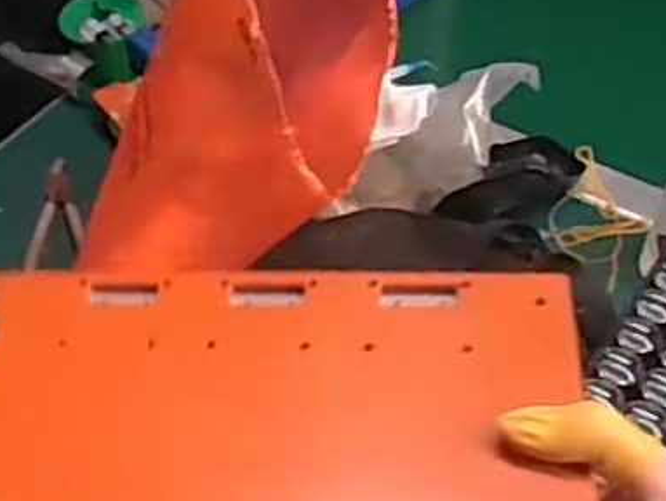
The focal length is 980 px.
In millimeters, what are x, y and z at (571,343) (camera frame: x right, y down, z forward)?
(86, 34, 359)

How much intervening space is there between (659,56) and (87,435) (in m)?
1.579

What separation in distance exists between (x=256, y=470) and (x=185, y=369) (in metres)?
0.054

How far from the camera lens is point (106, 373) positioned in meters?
0.364

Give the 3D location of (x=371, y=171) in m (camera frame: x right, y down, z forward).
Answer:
(0.027, -0.057, 0.737)

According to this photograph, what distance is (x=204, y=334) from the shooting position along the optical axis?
373mm

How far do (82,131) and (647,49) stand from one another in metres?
1.225

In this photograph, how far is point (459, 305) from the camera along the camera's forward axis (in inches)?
14.97

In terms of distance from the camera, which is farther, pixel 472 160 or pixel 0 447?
pixel 472 160

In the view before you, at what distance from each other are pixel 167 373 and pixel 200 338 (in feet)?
0.065

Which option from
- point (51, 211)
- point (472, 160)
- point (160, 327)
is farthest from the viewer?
point (51, 211)

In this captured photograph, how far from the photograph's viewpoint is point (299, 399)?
351 millimetres

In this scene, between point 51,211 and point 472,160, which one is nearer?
point 472,160

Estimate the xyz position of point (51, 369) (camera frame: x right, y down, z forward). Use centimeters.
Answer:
(-10.8, 4.6, 36.7)

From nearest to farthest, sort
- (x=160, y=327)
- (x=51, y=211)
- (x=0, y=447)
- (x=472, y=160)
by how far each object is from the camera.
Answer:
(x=0, y=447), (x=160, y=327), (x=472, y=160), (x=51, y=211)

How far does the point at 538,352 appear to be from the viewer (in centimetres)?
35.4

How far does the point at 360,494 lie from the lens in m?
0.318

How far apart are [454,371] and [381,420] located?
3.4 centimetres

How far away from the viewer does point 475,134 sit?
0.639 meters

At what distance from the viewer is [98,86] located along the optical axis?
826 mm

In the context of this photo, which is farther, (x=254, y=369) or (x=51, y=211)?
(x=51, y=211)

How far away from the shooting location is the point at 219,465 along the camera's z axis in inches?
12.97

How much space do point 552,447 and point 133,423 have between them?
0.145m
